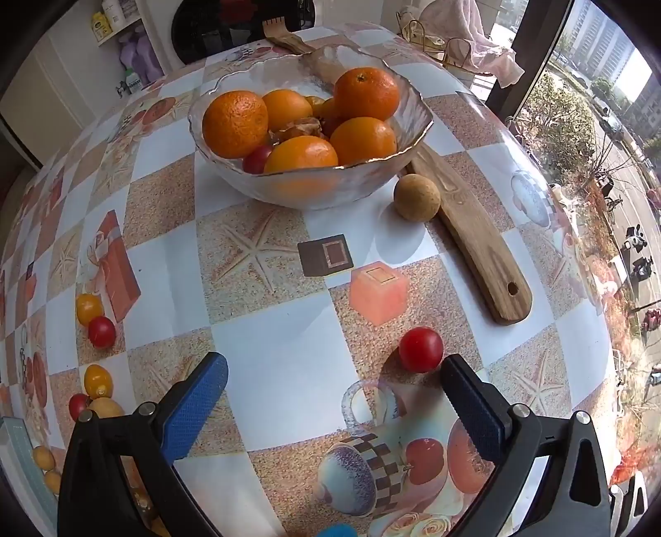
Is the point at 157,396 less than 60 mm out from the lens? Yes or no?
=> No
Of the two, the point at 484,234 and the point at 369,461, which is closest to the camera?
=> The point at 369,461
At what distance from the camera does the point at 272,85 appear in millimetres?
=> ~132 mm
